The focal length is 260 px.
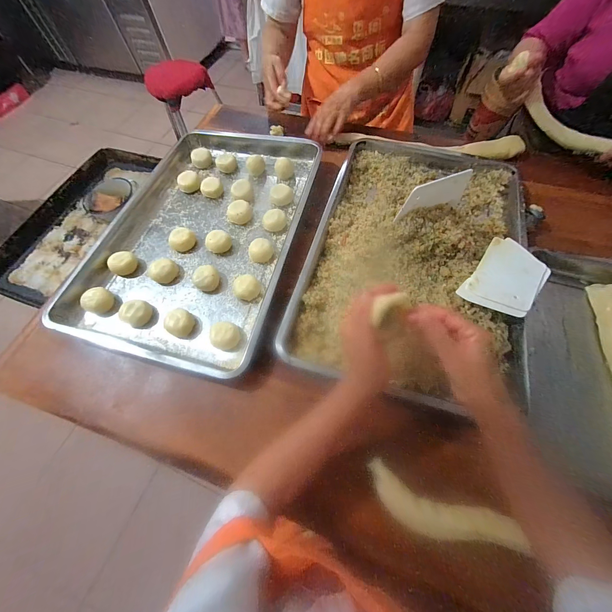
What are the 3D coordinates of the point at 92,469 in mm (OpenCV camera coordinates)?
(-921, 706, 1124)

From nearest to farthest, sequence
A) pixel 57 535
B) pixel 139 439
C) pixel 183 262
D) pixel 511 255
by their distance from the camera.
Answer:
pixel 139 439 < pixel 511 255 < pixel 183 262 < pixel 57 535

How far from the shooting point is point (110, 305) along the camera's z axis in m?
0.514

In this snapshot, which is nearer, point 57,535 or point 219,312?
point 219,312

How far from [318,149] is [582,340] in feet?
2.162

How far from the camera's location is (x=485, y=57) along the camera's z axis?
1.502m

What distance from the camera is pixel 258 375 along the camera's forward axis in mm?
454

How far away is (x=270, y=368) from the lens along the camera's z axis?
455 millimetres

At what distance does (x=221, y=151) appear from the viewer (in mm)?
729

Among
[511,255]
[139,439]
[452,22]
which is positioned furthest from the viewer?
[452,22]

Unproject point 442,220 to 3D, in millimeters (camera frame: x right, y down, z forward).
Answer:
(245, -153, 469)

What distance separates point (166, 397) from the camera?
44.7cm

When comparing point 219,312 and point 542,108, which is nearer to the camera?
point 219,312

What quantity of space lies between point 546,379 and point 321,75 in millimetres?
1009

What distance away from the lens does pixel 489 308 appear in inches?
16.88

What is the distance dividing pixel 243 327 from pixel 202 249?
0.722 feet

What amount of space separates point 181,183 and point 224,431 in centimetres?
58.8

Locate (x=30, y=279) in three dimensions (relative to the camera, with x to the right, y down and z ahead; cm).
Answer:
(-85.3, -8.3, 80.5)

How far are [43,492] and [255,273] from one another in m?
1.329

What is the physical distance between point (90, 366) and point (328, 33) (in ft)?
3.373

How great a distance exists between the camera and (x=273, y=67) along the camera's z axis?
2.201 ft

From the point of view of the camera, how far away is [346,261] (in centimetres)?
50.3
